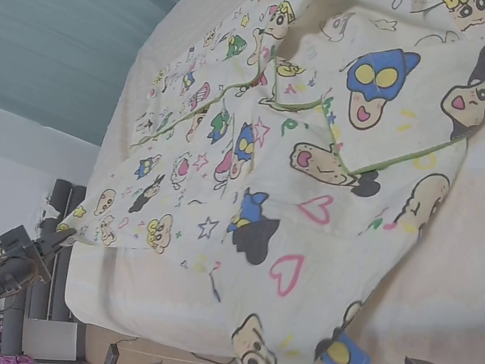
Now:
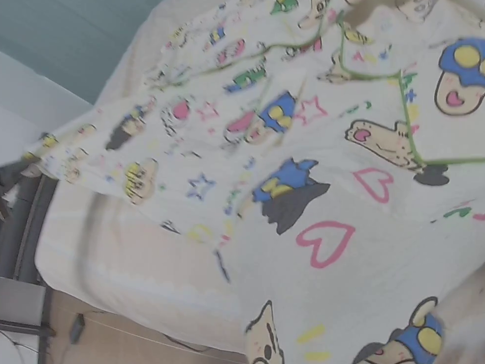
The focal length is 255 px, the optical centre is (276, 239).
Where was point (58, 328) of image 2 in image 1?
[94, 361]
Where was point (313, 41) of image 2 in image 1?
[258, 77]
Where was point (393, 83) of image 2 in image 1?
[319, 108]
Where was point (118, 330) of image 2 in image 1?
[150, 355]
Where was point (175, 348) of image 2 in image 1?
out of view
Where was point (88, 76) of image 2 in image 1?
[91, 121]
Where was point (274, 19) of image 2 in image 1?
[228, 61]
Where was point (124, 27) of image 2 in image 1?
[116, 70]
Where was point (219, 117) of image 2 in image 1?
[193, 160]
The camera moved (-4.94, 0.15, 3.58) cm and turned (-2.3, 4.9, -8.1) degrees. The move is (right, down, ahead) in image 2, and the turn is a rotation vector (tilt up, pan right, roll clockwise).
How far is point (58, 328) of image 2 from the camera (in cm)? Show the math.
Match in image 1: (94, 361)
Lens distortion: too large to triangulate
Depth ≈ 153.6 cm
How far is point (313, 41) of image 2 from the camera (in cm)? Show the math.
Match in image 1: (258, 77)
Lens distortion: too large to triangulate
Depth ≈ 19.9 cm
